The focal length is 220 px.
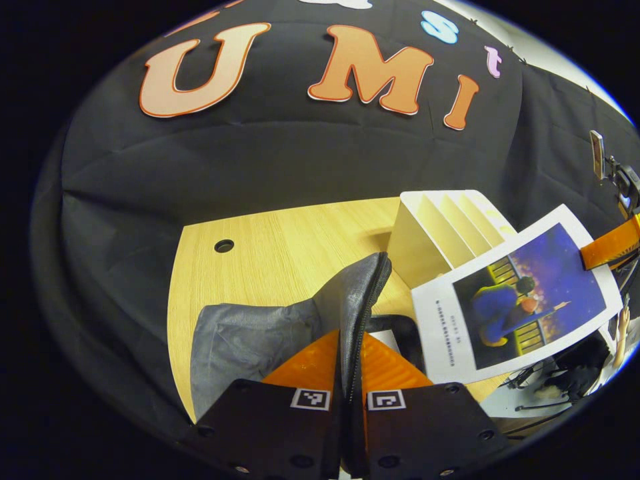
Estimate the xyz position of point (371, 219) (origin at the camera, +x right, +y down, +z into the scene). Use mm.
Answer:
(171, -81, 701)

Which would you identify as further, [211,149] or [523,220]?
[523,220]

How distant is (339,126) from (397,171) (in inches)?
12.49

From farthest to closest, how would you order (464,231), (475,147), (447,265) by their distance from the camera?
1. (475,147)
2. (464,231)
3. (447,265)

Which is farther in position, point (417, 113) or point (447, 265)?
point (417, 113)

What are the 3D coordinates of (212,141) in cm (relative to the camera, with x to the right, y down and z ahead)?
(-27.4, -27.5, 42.7)

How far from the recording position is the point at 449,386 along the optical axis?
0.054 metres

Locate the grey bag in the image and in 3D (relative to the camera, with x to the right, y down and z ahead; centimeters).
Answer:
(268,333), at (-9.1, 17.6, 32.0)

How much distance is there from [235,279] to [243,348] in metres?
0.207

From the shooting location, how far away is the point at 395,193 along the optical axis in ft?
2.664

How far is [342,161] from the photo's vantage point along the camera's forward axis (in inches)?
24.22

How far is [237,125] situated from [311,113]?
0.187m

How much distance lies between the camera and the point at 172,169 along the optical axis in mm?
429

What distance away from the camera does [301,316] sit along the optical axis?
0.352 metres

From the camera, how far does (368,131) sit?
1.813ft

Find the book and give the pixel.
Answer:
(519,296)

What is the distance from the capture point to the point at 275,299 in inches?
16.86

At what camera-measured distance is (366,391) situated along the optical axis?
0.219ft

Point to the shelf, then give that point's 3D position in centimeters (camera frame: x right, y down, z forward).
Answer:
(449, 233), at (27.7, -1.9, 40.0)

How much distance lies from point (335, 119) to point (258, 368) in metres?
0.651
